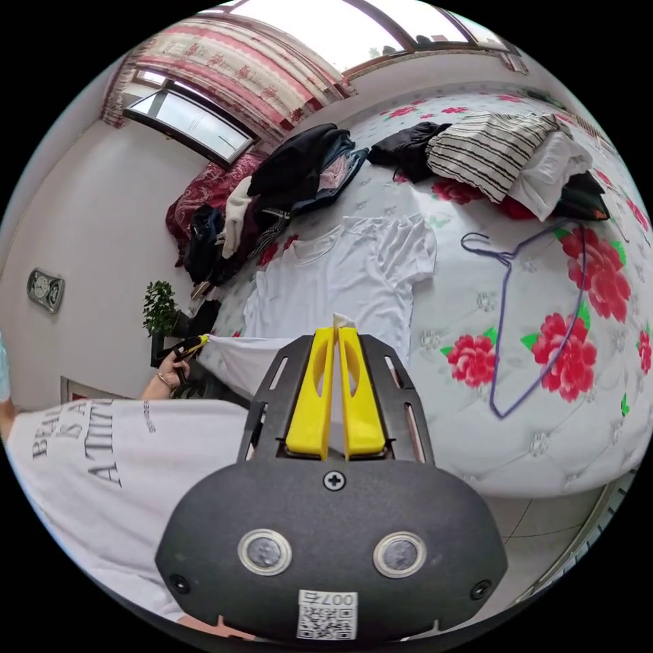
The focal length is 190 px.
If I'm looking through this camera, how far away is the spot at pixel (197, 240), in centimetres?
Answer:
68 centimetres
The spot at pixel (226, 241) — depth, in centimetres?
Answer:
72 centimetres
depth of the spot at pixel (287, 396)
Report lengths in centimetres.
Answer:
7 centimetres
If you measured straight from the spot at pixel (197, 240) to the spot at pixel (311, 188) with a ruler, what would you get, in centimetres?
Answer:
59 centimetres
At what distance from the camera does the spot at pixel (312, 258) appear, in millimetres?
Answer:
512 millimetres
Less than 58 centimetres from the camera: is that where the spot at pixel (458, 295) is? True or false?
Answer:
true
